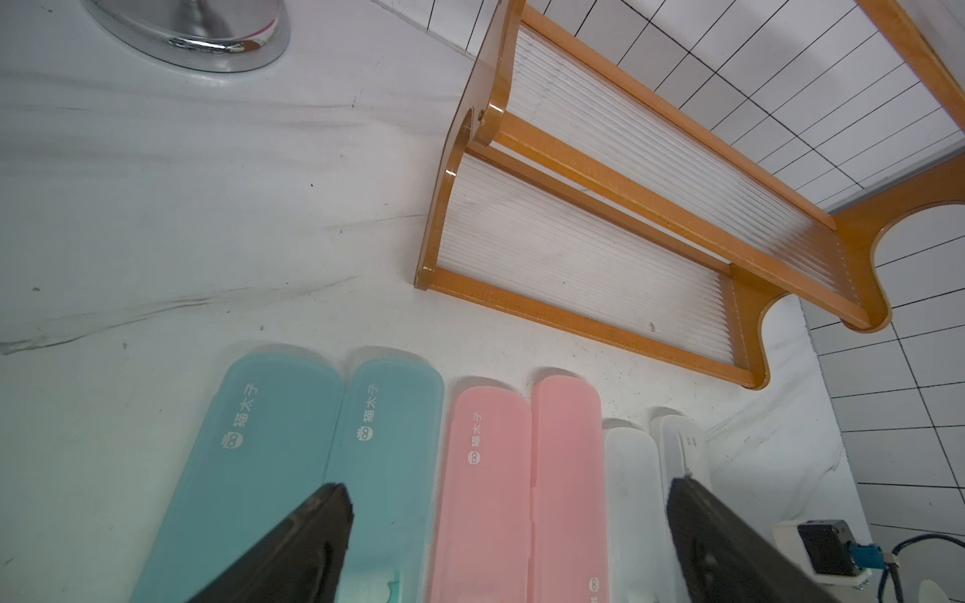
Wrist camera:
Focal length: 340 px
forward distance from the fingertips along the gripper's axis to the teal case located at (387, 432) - 12cm.
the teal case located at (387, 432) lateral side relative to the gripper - Left.
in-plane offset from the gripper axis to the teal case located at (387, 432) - Left 8cm; down 11cm.
